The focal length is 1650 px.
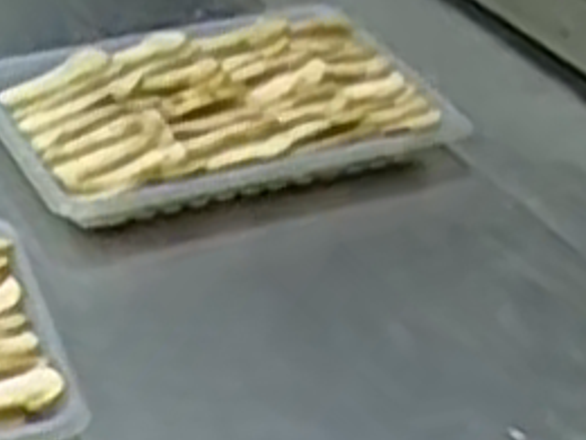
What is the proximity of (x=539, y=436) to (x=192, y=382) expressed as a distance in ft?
0.440

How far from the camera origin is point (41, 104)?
77.1 cm

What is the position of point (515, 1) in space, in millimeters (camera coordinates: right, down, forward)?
(118, -116, 902)

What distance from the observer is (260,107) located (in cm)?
78.9

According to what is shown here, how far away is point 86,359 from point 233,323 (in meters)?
0.066

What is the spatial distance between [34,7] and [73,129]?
0.202 metres

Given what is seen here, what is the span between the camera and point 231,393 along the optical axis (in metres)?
0.637

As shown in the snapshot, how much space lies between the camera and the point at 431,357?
0.671m

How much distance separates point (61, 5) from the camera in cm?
94.2

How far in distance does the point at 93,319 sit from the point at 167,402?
5.4 cm

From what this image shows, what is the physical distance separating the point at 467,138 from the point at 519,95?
0.089m

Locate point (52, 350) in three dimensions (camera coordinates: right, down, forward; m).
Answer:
(-0.093, 0.051, 0.636)

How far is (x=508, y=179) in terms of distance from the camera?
78.6cm

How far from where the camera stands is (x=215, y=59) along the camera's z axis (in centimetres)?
81.2

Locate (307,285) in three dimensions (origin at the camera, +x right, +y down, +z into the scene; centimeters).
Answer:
(0.6, 2.8, 69.7)

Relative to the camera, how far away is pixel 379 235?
0.732 meters

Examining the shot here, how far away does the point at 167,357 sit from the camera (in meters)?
0.650
